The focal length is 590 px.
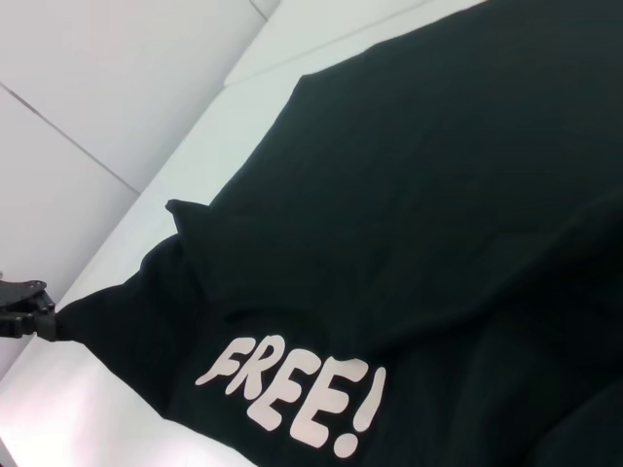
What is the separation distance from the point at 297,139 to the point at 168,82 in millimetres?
498

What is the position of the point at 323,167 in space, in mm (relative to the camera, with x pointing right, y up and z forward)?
(6, 59, 511)

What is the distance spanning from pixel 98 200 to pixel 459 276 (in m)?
0.765

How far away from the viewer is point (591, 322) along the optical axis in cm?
25.7

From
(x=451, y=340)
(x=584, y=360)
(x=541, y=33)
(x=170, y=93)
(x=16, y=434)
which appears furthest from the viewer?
(x=170, y=93)

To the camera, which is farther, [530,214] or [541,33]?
[541,33]

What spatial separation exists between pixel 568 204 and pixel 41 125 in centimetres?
81.1

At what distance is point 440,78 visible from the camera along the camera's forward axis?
481mm

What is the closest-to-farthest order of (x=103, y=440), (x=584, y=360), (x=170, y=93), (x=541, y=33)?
(x=584, y=360)
(x=541, y=33)
(x=103, y=440)
(x=170, y=93)

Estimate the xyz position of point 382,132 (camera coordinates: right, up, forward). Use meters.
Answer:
(0.053, 0.085, 0.485)

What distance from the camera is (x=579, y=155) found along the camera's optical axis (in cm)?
32.8

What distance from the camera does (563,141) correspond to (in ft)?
1.126

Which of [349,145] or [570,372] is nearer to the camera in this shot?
[570,372]

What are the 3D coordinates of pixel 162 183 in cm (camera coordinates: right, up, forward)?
(-22.9, 7.7, 87.5)

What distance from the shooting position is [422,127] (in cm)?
45.0

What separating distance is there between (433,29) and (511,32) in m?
0.106

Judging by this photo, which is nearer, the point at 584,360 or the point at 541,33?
the point at 584,360

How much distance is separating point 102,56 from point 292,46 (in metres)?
0.309

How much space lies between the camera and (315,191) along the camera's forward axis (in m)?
0.495

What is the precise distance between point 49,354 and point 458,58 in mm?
585

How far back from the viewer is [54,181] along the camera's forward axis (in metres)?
0.913

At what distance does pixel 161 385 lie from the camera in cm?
42.5

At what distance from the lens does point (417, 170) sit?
16.49 inches
